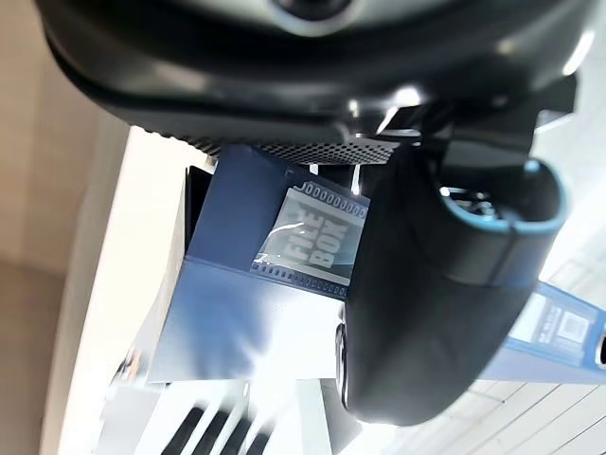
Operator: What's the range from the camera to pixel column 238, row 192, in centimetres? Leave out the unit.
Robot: 7.8
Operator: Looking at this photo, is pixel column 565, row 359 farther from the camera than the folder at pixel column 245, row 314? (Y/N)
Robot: Y
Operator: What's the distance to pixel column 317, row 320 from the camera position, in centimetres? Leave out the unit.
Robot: 9.6
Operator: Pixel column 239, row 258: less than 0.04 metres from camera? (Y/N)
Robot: N
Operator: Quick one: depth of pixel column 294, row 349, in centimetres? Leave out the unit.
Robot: 10.1
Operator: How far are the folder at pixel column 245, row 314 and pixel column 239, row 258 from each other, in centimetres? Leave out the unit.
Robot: 2.1
